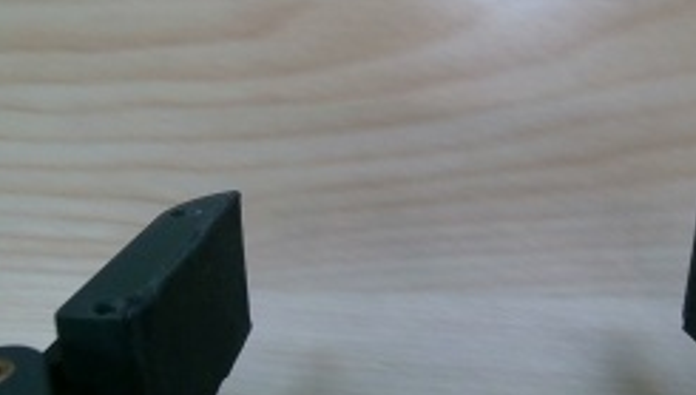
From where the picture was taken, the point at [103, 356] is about 0.067m away.
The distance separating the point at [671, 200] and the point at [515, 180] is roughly 0.034m.
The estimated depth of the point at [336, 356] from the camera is 0.122m.
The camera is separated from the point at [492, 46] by 0.157m.
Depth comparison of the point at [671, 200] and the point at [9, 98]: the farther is the point at [9, 98].
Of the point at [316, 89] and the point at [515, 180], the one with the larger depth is the point at [316, 89].
